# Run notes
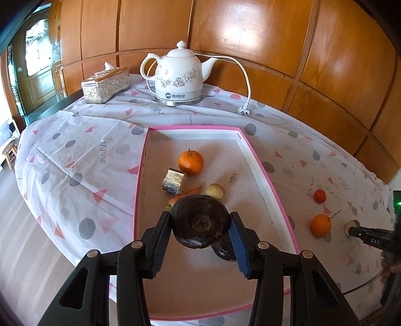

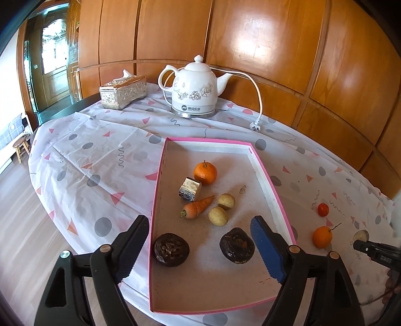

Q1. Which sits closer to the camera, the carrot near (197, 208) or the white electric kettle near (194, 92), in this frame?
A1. The carrot is in front.

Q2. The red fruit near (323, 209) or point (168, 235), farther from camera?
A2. The red fruit near (323, 209) is the farther one.

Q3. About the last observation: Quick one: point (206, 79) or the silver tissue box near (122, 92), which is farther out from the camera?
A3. The silver tissue box near (122, 92) is deeper.

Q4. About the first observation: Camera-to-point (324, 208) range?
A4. Roughly 24.0 cm from the viewpoint.

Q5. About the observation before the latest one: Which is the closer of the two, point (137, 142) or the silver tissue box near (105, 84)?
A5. Pretty sure it's point (137, 142).

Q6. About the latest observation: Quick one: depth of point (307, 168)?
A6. 35.9 cm or so.

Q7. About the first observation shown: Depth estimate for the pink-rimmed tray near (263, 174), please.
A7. Maybe 23.3 cm.

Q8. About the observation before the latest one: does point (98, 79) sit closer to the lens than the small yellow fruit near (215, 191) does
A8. No

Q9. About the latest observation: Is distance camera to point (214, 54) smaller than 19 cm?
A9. No

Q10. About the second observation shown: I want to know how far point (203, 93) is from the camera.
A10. 40.3 cm from the camera.

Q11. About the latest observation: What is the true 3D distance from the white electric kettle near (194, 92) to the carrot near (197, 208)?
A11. Best guess: 34.0 cm.

